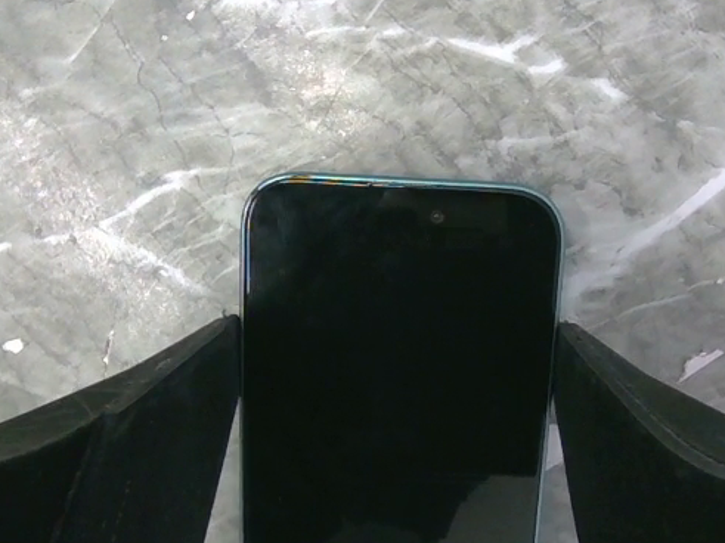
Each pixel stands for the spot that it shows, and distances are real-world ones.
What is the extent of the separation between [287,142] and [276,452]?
73 mm

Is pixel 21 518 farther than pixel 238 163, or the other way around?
pixel 238 163

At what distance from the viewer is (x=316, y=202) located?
5.73 inches

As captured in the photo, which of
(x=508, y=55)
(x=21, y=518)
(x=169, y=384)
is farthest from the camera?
(x=508, y=55)

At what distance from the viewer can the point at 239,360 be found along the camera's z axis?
5.91 inches

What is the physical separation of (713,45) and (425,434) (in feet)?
0.37

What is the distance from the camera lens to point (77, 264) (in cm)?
15.9

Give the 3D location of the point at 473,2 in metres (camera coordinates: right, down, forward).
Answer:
(0.025, -0.060, 0.140)

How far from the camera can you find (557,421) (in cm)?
14.0

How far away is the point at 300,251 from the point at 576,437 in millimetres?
71

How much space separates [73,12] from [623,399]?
0.14 meters

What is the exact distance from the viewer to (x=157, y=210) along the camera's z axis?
155 millimetres

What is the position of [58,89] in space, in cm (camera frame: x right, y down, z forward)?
(-7.0, -4.2, 15.2)

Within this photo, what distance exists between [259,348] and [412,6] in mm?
86

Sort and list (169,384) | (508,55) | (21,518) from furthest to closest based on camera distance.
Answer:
(508,55) > (169,384) > (21,518)

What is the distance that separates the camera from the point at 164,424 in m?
0.11

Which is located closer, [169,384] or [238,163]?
[169,384]

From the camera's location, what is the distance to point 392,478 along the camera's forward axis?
0.15 meters

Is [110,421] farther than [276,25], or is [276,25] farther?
[276,25]

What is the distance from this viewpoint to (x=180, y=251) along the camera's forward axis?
15.6 cm

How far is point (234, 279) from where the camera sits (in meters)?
0.16

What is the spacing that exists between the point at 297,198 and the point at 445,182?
0.03m

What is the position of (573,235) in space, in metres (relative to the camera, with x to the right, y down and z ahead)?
(0.050, -0.008, 0.146)
